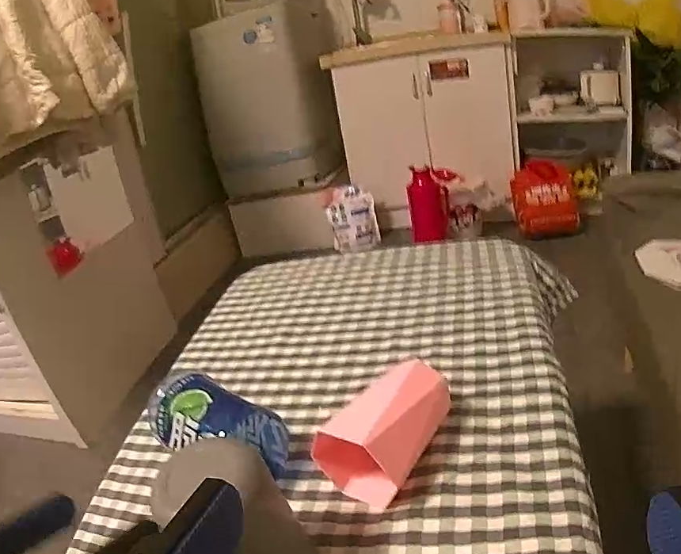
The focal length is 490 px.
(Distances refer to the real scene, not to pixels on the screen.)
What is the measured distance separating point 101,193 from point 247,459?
148.6cm

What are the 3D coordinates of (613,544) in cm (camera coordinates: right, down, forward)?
(43.4, 43.8, 62.0)

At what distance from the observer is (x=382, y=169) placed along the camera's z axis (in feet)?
6.654

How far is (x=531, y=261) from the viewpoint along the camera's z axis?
0.569m

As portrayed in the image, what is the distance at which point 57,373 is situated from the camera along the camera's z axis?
3.963ft

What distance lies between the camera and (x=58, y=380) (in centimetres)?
120.8

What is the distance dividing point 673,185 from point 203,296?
1728mm

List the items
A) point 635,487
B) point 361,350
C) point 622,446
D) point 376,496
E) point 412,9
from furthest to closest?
point 412,9 > point 622,446 > point 635,487 > point 361,350 > point 376,496

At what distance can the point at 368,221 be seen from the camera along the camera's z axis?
2.005 m

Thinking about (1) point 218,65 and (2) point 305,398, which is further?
(1) point 218,65

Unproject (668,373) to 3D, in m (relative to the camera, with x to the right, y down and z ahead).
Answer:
(0.477, 0.134, 0.588)

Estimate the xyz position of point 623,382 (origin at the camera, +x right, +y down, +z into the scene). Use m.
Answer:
(0.645, 0.234, 0.966)

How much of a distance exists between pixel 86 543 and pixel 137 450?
10.6 cm

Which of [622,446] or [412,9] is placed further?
[412,9]

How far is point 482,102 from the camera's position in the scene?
1.793 meters

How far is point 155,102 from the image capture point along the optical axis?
1.769 meters

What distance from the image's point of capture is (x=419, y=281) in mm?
564

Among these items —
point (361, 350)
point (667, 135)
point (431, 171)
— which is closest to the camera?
point (361, 350)

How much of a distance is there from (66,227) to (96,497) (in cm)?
115.9

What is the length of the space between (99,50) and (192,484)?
4.044 ft

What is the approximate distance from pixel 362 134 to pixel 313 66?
37.7 cm

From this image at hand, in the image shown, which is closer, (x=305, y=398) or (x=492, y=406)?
(x=492, y=406)

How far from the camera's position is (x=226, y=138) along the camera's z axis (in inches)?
79.95
